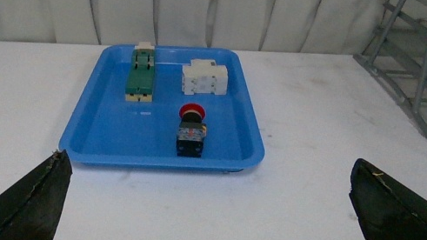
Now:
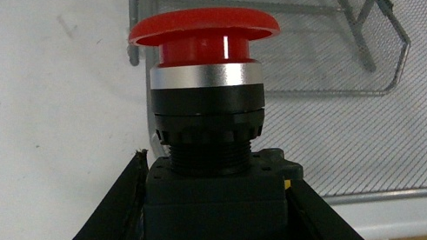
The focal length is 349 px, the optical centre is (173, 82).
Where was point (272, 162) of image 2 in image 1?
on the gripper
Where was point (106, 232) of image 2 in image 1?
on the gripper
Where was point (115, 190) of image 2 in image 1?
on the gripper
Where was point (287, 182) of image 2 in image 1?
on the gripper
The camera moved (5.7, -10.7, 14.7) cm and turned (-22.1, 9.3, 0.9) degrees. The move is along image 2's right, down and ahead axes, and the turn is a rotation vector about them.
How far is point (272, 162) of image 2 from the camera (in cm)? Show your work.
In image 1: it moves with the camera, so can't triangulate
Depth by eye ≈ 9.2 cm
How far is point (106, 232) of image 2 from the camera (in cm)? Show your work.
In image 1: it moves with the camera, so can't triangulate
Depth by eye ≈ 7.0 cm
